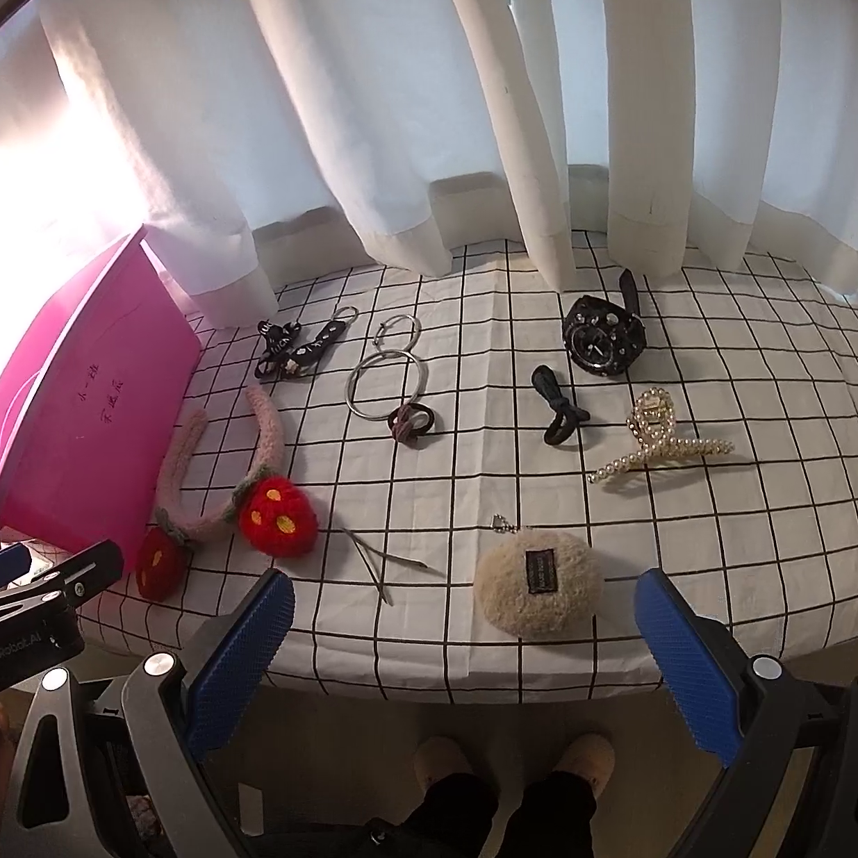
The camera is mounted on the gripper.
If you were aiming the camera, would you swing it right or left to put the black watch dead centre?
right
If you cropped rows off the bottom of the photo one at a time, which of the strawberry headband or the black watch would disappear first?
the strawberry headband
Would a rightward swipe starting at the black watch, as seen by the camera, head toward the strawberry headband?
no
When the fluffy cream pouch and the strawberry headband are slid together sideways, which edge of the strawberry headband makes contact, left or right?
right
